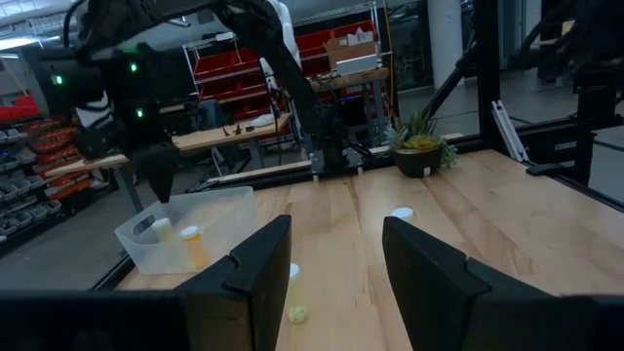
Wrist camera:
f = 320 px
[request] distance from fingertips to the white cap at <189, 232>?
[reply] Distance is 410 mm.
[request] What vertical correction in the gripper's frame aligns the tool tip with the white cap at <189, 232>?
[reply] Go 178 mm down.
